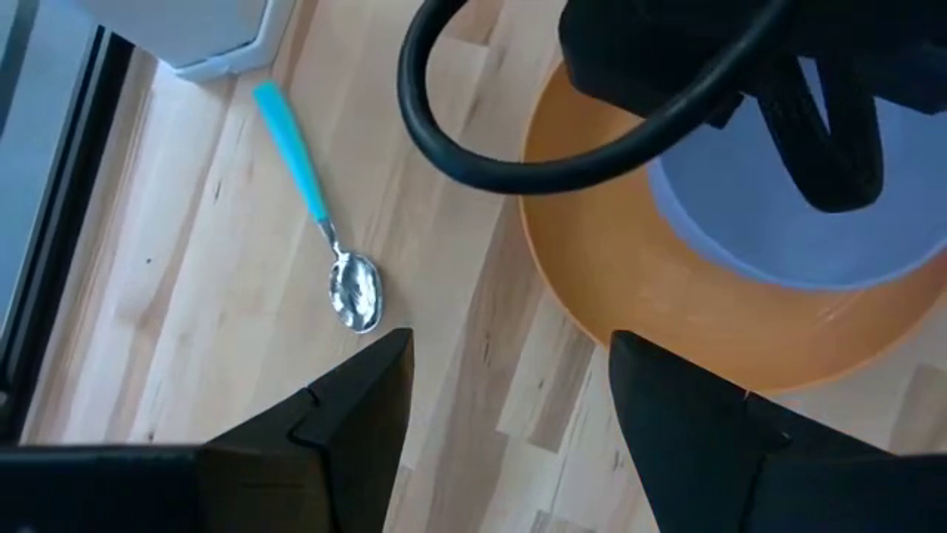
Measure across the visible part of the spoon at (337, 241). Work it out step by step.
True size ≈ 18.8 cm
Endpoints: (280, 90), (370, 328)
Size in the image = sqrt((370 - 280)^2 + (328 - 90)^2) = 254 px
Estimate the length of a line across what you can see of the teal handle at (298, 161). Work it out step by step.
True size ≈ 11.3 cm
Endpoints: (263, 83), (324, 219)
Size in the image = sqrt((324 - 263)^2 + (219 - 83)^2) = 149 px
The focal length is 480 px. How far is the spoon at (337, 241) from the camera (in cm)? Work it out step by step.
Distance from the camera = focal length * true size / size in the image = 480 * 18.8 / 254 = 35.5 cm
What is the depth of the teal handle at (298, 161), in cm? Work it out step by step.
Distance from the camera = focal length * true size / size in the image = 480 * 11.3 / 149 = 36.4 cm
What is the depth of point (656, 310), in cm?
30.9
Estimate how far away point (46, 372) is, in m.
0.384
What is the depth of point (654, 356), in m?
0.091
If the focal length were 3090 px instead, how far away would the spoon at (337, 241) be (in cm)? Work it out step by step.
Distance from the camera = focal length * true size / size in the image = 3090 * 18.8 / 254 = 228.7 cm
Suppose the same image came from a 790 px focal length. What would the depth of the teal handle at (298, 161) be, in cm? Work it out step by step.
Distance from the camera = focal length * true size / size in the image = 790 * 11.3 / 149 = 59.9 cm
